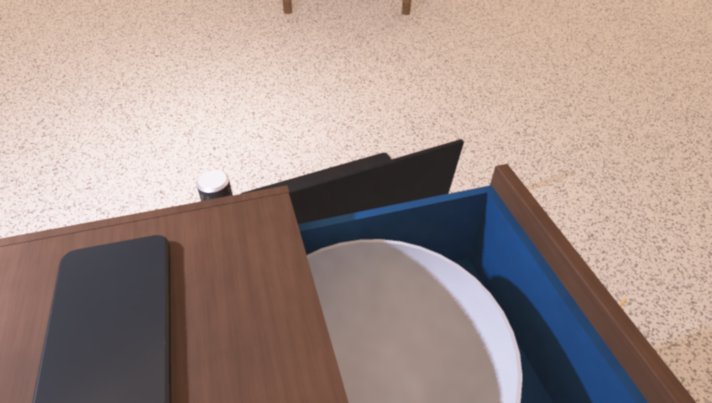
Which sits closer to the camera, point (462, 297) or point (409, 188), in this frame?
point (462, 297)
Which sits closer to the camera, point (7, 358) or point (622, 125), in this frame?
point (7, 358)
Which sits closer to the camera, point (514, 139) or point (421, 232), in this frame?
point (421, 232)
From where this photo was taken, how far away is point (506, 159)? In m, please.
1.046
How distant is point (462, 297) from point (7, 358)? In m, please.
0.316
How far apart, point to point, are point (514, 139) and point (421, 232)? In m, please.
0.731
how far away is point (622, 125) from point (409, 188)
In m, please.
0.676
